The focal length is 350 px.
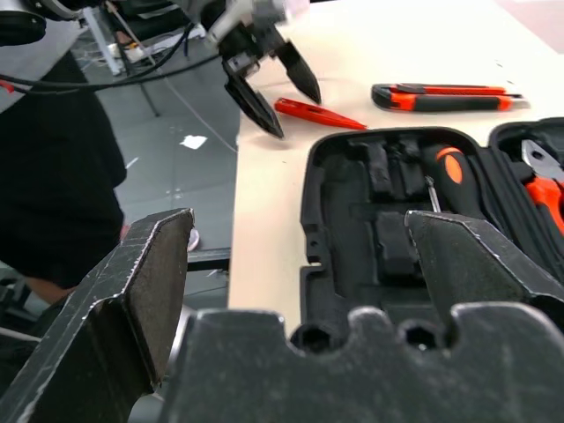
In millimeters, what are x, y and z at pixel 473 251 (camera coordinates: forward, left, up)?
(71, -39, -9)

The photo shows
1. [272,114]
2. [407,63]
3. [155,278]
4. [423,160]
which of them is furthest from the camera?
[407,63]

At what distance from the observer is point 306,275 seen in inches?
8.72

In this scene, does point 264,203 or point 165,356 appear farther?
point 264,203

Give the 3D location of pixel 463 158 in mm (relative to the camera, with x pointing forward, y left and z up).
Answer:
(277, -146, 39)

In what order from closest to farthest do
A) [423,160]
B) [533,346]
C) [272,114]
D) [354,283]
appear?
1. [533,346]
2. [354,283]
3. [423,160]
4. [272,114]

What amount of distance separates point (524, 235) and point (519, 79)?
0.786 feet

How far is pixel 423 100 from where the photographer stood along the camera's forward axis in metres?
0.361

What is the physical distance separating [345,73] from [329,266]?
0.294 meters

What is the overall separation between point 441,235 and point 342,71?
39.7 centimetres

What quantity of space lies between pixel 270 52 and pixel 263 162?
0.111 meters

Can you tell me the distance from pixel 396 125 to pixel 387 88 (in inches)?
1.95

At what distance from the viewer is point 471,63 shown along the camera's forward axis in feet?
1.345

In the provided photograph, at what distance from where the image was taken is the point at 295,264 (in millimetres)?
261

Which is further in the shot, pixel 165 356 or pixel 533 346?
pixel 165 356

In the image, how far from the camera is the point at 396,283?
23.0cm

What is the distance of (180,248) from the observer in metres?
0.088

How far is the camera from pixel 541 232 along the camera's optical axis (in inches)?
8.77

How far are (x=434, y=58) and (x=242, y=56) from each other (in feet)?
0.812

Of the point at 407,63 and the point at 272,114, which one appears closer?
the point at 272,114

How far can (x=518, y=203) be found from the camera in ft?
0.790

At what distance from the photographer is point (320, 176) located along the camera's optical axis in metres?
0.286

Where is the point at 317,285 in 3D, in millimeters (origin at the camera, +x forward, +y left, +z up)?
(221, -24, -49)
